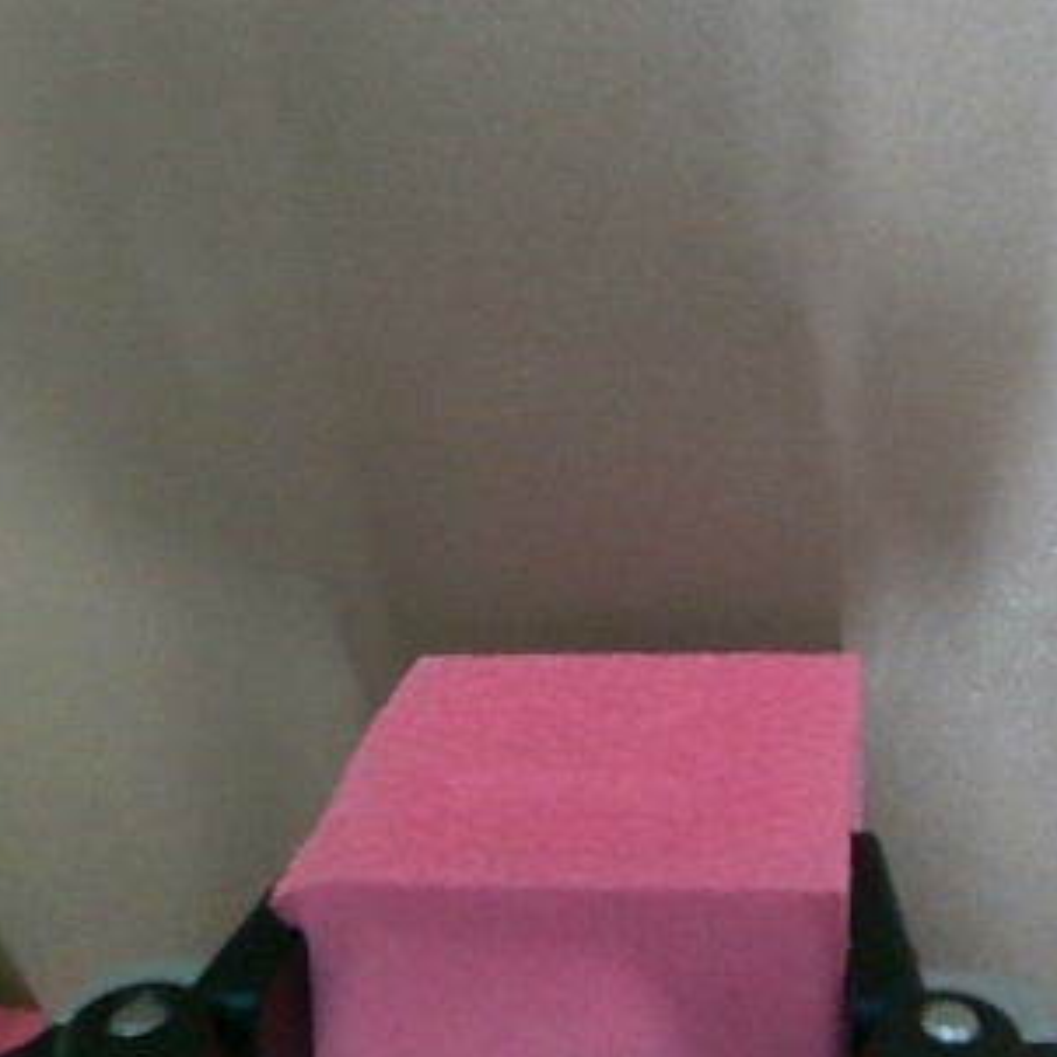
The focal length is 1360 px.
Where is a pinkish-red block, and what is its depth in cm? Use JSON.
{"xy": [565, 890], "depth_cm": 12.9}
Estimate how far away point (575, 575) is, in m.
0.191
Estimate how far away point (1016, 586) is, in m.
0.184
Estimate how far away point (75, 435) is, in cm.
19.5
